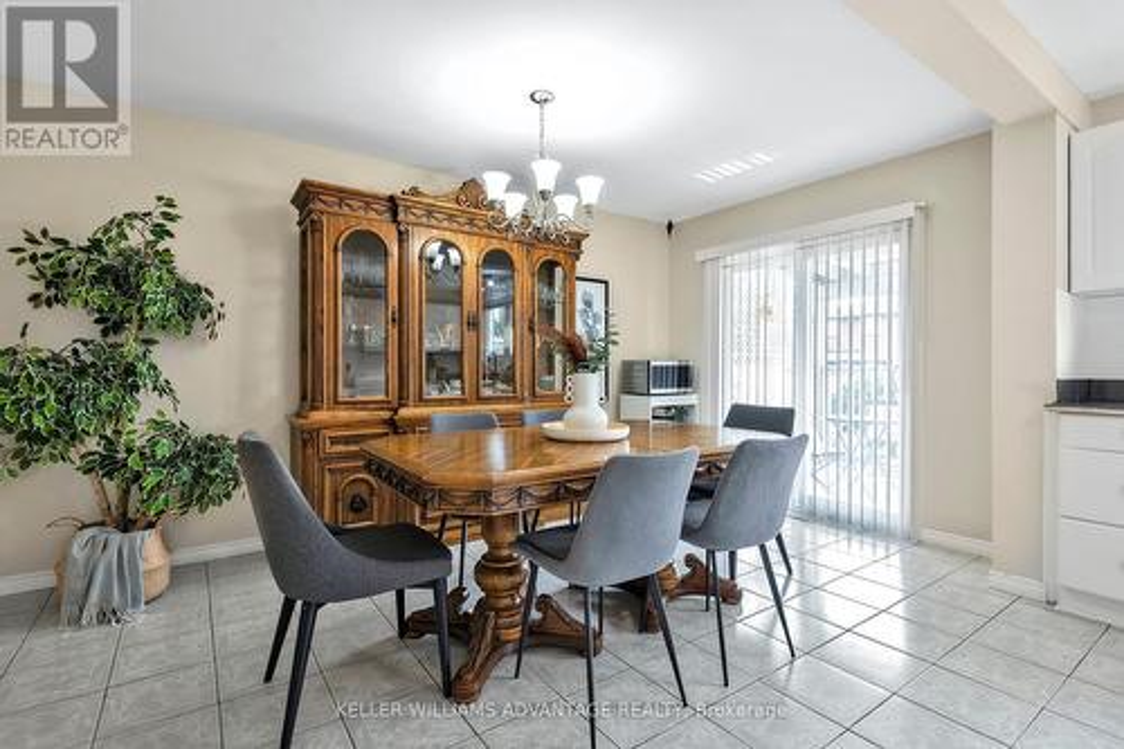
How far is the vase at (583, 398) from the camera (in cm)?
238.9
